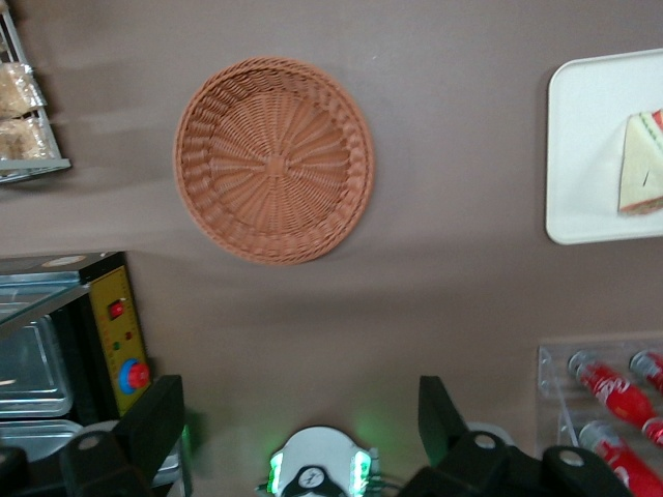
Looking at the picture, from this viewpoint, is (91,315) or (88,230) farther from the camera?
(88,230)

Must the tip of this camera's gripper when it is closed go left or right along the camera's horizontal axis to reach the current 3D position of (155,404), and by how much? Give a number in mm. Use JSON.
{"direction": "left", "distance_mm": 44}

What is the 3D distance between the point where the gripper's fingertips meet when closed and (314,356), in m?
0.566

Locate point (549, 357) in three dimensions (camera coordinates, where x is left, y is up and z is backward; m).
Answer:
(-0.368, -0.177, -0.682)

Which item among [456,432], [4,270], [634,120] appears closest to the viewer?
[456,432]

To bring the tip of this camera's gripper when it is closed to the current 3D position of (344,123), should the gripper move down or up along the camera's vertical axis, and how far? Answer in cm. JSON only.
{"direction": "up", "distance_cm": 24.0}

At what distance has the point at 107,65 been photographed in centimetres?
60.8

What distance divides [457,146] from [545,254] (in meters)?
0.224

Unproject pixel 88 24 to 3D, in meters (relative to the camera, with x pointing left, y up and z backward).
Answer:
(0.366, 0.342, -0.595)

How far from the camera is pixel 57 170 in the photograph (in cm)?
65.5

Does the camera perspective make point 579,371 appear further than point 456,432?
Yes

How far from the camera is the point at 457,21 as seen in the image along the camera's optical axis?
0.561 meters

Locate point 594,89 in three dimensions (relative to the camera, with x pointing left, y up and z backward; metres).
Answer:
(-0.371, 0.235, -0.570)

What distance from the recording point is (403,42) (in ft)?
1.879

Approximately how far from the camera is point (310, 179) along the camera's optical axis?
620 mm

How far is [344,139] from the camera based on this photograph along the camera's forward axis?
59.5 cm

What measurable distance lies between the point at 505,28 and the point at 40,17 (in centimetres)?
67.7

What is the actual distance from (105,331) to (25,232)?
0.250 metres

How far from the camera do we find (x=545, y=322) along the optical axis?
667 mm

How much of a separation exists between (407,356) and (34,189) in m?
0.693

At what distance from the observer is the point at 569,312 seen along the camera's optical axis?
659 mm

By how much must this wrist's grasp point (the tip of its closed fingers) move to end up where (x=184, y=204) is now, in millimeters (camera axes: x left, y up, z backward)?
(212, 126, -437)

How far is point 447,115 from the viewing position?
1.950 feet

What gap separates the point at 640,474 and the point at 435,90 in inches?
23.36

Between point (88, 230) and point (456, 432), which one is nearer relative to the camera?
point (456, 432)

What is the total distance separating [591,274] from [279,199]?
51.3 cm

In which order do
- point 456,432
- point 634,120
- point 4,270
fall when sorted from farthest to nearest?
point 4,270 > point 634,120 > point 456,432
